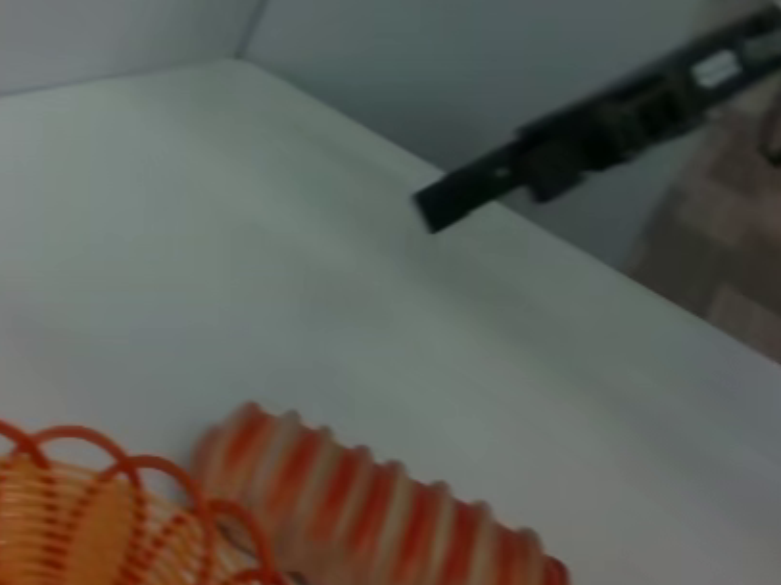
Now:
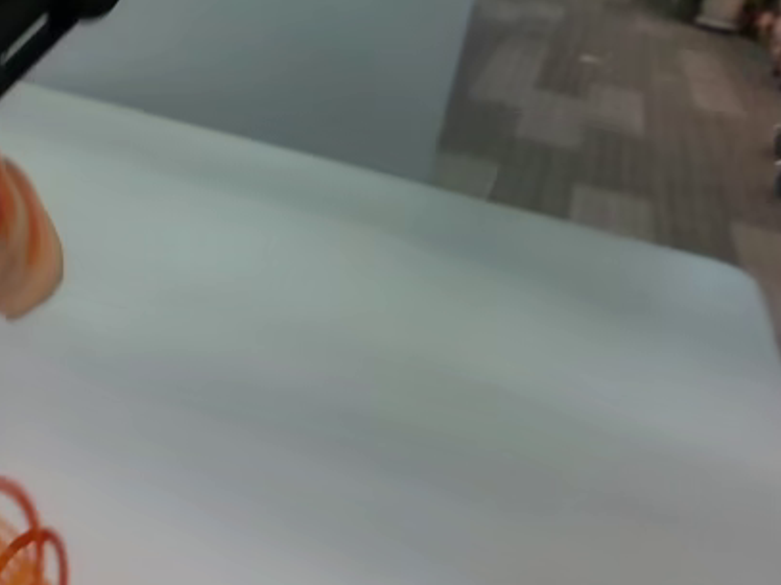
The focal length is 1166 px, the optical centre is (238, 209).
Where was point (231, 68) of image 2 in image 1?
[453, 108]
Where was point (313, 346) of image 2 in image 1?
[501, 428]
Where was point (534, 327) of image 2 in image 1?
[720, 467]
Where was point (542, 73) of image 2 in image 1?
[713, 163]
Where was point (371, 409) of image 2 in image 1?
[552, 513]
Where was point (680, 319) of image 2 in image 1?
out of view
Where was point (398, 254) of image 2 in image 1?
[591, 349]
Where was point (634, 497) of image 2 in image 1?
out of view
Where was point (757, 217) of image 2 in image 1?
out of view
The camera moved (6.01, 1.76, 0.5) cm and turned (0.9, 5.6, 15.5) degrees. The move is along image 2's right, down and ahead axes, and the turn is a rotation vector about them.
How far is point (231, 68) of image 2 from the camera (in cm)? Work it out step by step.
Match in image 1: (453, 108)
Lens distortion: small
With the camera's turn undone = (453, 108) rotated by (-0.9, -5.6, -15.5) degrees = (306, 89)
Shift in x = 306 - 231 = 75 px
Pixels from centre = 306 - 238 = 68 px
Depth = (focal length · move right - pixels from centre · move ahead) / shift = (1166 · 6.01 - 68 · 0.5) / 75 = (7007.66 - 34) / 75 = 6973.66 / 75 = 93.0 cm
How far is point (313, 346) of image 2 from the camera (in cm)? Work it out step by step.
Match in image 1: (501, 428)
Lens distortion: small
With the camera's turn undone = (501, 428) rotated by (-0.9, -5.6, -15.5) degrees = (436, 381)
Shift in x = 436 - 313 = 123 px
Pixels from centre = 436 - 238 = 198 px
Depth = (focal length · move right - pixels from centre · move ahead) / shift = (1166 · 6.01 - 198 · 0.5) / 123 = (7007.66 - 99) / 123 = 6908.66 / 123 = 56.2 cm
